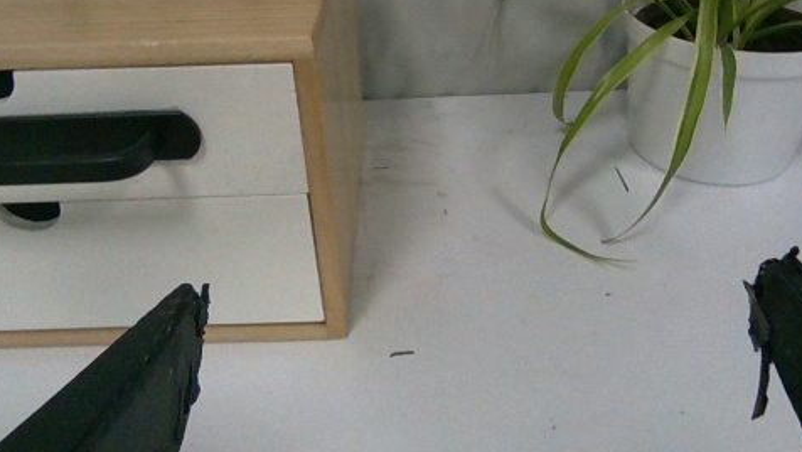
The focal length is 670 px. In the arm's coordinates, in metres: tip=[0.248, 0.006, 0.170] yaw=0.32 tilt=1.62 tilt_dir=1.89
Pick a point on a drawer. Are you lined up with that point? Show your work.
Drawer: pixel (251, 120)
Spot straight below the gripper: below the picture
Error right in the picture ≈ -0.087 m
Error up in the picture ≈ 0.233 m
Picture right, in the arm's axes = (cos(yaw), sin(yaw)) = (cos(0.32), sin(0.32)) = (0.949, 0.315)
Picture up, in the arm's axes = (-sin(yaw), cos(yaw)) = (-0.315, 0.949)
Move = error right × picture right + error up × picture up = -0.087 × (0.949, 0.315) + 0.233 × (-0.315, 0.949) = (-0.156, 0.194) m
New position = tip + move = (0.248, 0.006) + (-0.156, 0.194) = (0.092, 0.200) m
Distance to move = √((-0.156)² + 0.194²) = 0.249 m
Lined up (within 0.02 m)? 0.249 ≥ 0.02, so no
